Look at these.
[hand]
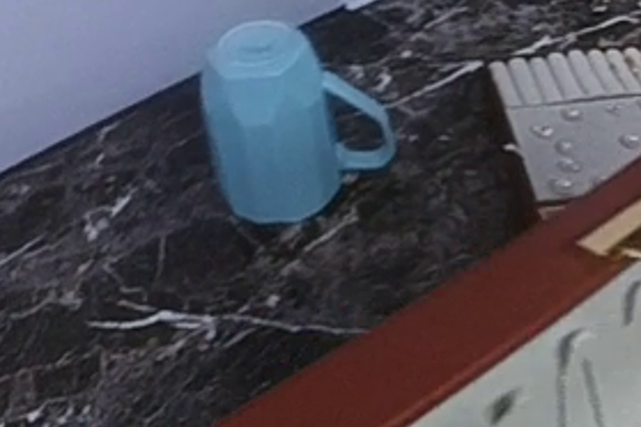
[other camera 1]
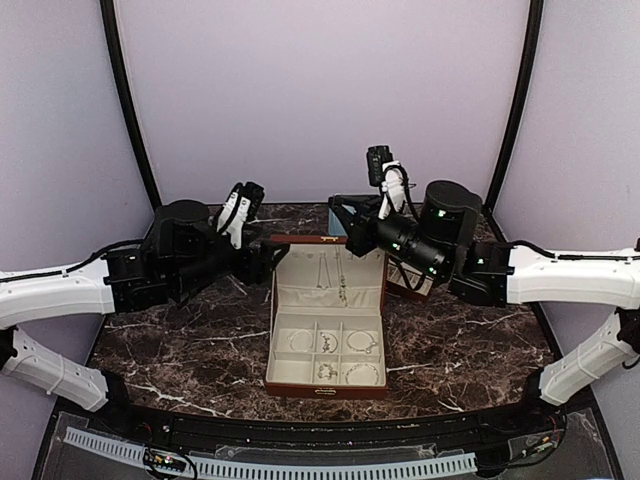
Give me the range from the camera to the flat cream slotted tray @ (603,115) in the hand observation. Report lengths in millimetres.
529 mm
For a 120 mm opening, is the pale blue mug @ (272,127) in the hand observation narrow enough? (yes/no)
yes
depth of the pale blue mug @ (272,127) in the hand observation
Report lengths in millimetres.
447 mm
